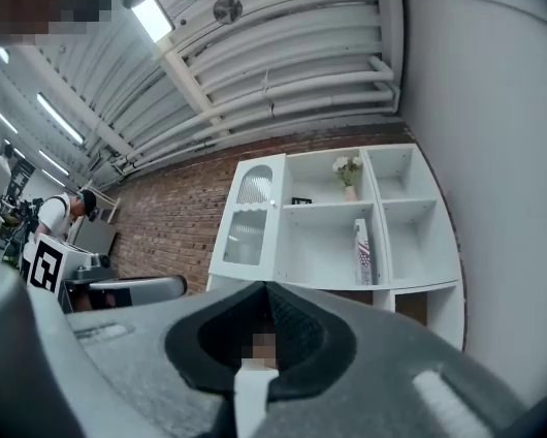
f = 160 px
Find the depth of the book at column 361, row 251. 0.57 m
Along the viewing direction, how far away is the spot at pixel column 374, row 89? 0.94 m
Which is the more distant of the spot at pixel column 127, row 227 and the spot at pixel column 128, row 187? the spot at pixel column 128, row 187
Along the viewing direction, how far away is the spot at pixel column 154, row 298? 0.15 m
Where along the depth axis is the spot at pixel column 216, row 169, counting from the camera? 1.62 m
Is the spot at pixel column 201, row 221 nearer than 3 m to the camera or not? yes
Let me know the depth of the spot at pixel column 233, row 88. 1.36 m
